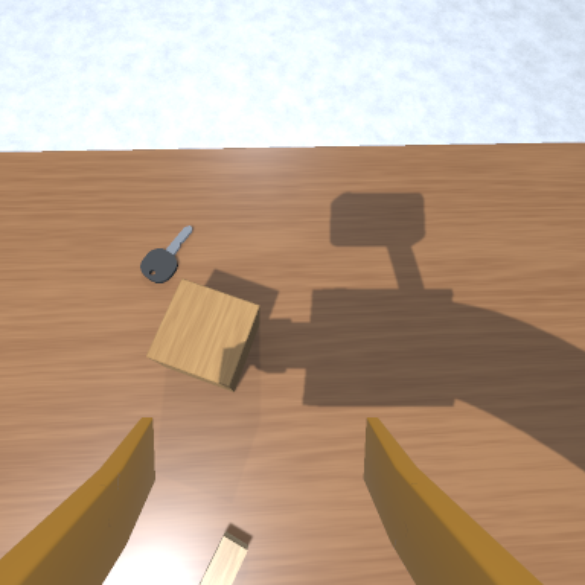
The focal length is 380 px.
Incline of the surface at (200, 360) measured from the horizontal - 0 degrees
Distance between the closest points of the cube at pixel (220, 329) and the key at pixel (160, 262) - 24 millimetres
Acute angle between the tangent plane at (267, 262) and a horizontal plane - 0 degrees
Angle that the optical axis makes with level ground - 71 degrees
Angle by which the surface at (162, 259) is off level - 0 degrees
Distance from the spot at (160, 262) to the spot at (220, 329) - 84 millimetres
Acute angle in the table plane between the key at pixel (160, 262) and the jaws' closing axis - 56 degrees
